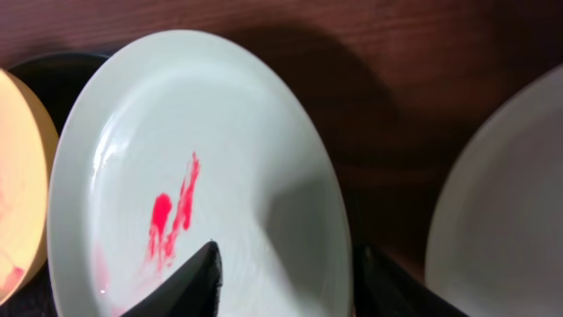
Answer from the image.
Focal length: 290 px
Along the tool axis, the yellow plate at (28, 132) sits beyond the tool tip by 4.1 in.
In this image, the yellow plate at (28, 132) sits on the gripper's left.
